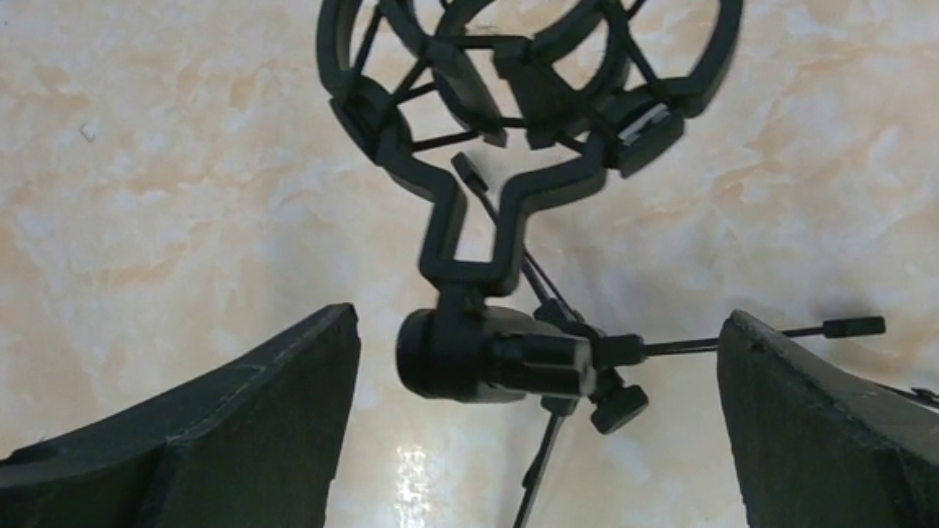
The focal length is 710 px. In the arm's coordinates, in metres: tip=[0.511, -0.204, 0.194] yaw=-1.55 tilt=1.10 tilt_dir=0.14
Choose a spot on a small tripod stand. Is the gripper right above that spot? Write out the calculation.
Small tripod stand: pixel (618, 399)
Where the gripper would land: (530, 328)
Error right in the picture: about 0.005 m
Error up in the picture: about -0.015 m
Picture right, in the arm's axes = (cos(yaw), sin(yaw)) = (cos(-1.55), sin(-1.55)) = (0.021, -1.000)
Picture up, in the arm's axes = (-sin(yaw), cos(yaw)) = (1.000, 0.021)
Move = error right * picture right + error up * picture up = 0.005 * (0.021, -1.000) + (-0.015) * (1.000, 0.021) = (-0.015, -0.005) m
Goal = tip + move = (0.511, -0.204) + (-0.015, -0.005) = (0.496, -0.209) m
Distance to move = sqrt((-0.015)^2 + (-0.005)^2) = 0.016 m
Lined up (within 0.02 m)? 0.016 < 0.02, so yes
